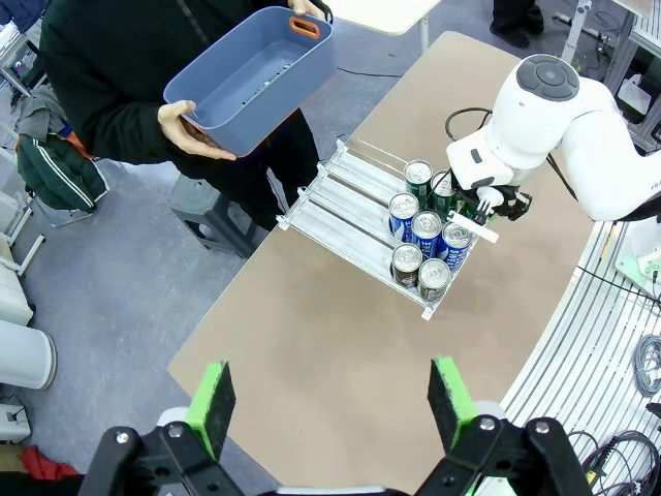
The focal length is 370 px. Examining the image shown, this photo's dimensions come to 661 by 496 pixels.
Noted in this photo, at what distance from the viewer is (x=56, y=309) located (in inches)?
76.45

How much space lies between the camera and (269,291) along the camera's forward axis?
0.772m

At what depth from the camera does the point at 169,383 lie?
1662 millimetres

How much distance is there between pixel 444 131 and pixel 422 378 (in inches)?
21.84

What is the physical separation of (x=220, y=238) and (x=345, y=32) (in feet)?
5.544

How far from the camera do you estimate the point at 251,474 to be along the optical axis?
4.690 feet

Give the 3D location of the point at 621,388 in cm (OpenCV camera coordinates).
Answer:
(70.3, 33.2, 65.6)

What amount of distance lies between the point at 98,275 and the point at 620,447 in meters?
2.543

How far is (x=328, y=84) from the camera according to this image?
6.991ft

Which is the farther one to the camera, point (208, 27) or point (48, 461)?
point (48, 461)

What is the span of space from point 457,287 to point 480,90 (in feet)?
1.719

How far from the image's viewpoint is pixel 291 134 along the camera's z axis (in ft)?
3.350

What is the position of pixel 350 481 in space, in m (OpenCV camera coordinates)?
(0.037, 0.439, 0.614)

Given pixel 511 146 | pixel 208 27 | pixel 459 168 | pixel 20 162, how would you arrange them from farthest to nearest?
pixel 20 162
pixel 208 27
pixel 459 168
pixel 511 146

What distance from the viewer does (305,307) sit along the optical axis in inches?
29.38

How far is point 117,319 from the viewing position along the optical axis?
72.41 inches

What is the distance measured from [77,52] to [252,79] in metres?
0.351

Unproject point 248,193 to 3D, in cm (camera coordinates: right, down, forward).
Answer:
(-24.8, -17.1, 108.3)

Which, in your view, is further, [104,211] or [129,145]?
[104,211]

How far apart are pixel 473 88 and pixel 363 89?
1.353 meters

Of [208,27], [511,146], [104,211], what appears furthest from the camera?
[104,211]

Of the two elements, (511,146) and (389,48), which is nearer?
(511,146)

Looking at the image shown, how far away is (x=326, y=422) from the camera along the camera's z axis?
0.662 m
